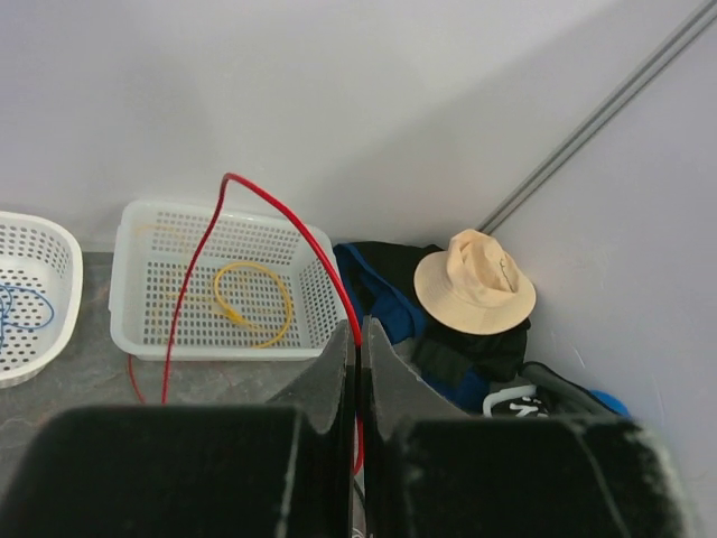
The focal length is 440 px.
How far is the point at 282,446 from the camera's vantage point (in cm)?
3.2

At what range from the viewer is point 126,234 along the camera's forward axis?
634 millimetres

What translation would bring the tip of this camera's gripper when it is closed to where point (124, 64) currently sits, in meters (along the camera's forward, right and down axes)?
(0.364, -0.282, -0.262)

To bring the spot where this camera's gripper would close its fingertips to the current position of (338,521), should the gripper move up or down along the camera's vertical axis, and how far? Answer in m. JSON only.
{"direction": "down", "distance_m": 0.022}

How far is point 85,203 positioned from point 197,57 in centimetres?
29.7

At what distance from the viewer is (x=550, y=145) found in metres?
0.897

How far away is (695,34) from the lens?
0.725 metres

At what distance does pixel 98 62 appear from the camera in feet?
1.650

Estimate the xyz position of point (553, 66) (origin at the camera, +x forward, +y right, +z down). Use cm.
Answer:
(72.2, 31.4, -33.8)

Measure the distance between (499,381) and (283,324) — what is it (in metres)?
0.444

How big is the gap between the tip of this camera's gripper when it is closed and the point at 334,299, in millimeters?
615

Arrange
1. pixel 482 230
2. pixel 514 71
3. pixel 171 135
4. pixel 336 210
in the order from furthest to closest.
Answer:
pixel 482 230 > pixel 336 210 > pixel 514 71 > pixel 171 135

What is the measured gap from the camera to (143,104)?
0.562 meters

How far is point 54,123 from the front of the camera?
0.545 metres

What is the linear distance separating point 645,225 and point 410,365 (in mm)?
506

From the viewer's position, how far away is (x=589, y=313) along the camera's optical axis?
87.0 centimetres

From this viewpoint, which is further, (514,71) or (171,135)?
(514,71)

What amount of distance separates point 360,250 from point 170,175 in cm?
40.1

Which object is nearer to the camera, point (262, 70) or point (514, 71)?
point (262, 70)

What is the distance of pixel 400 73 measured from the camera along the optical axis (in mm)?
643

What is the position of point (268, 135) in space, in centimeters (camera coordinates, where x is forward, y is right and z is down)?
(66.0, -14.5, -20.4)

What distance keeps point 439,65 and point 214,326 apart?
54.1 centimetres

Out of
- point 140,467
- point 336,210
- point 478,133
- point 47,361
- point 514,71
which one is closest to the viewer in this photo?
point 140,467

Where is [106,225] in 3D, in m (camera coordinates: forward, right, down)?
(0.707, -0.418, -0.072)

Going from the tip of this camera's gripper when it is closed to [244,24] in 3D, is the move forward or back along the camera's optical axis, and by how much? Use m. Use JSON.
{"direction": "forward", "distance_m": 0.369}

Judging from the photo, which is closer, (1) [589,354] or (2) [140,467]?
(2) [140,467]

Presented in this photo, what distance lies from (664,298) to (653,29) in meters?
0.453
